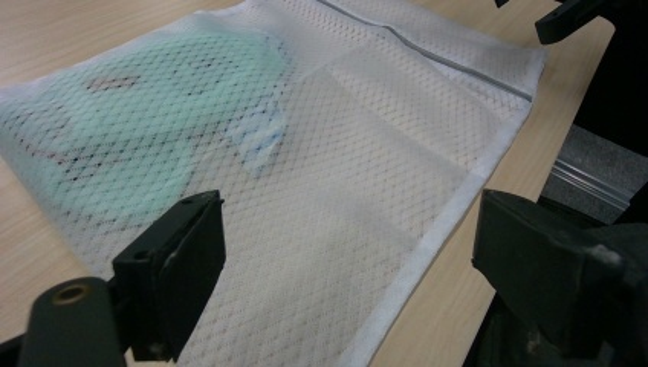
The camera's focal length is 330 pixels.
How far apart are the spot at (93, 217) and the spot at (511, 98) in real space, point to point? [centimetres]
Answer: 32.7 cm.
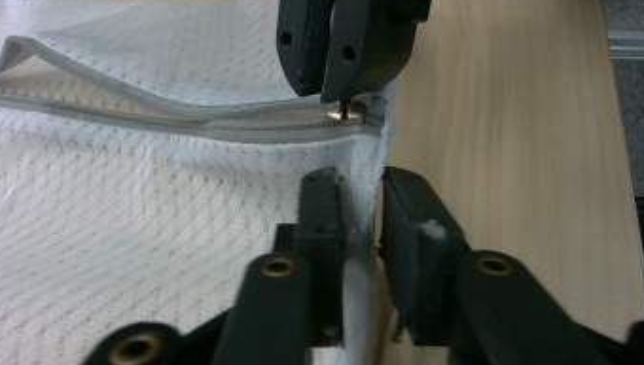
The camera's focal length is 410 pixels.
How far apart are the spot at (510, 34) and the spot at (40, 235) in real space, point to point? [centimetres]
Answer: 19.0 cm.
